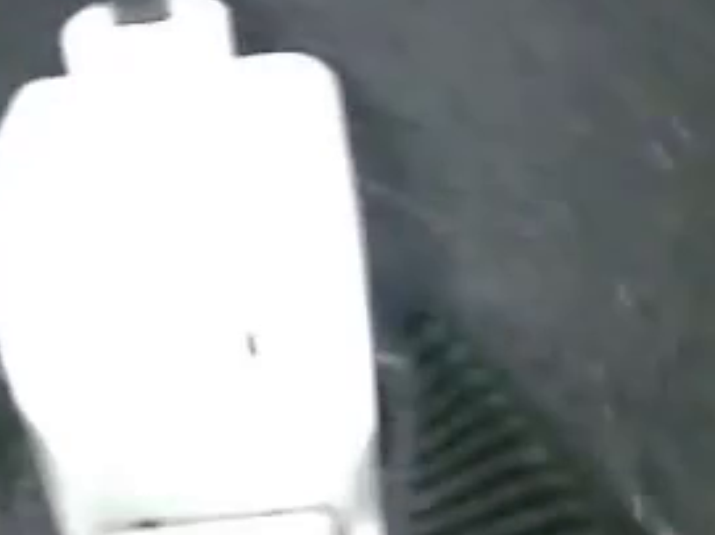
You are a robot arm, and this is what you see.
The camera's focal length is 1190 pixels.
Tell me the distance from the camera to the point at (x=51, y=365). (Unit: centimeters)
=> Depth: 9.5 cm.
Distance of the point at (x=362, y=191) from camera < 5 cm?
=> No.
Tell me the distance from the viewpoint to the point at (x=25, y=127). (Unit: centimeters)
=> About 9.1 cm.
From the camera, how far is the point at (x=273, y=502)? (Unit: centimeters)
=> That's 10.3 cm.
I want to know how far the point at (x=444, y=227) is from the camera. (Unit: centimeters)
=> Estimated at 11.3 cm.
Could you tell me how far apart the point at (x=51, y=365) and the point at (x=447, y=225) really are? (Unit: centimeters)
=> About 3.9 cm, straight-line.
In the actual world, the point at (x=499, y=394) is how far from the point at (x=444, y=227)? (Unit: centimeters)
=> That's roughly 1.6 cm.
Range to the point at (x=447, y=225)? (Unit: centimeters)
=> The camera is 11.3 cm from the point at (x=447, y=225).
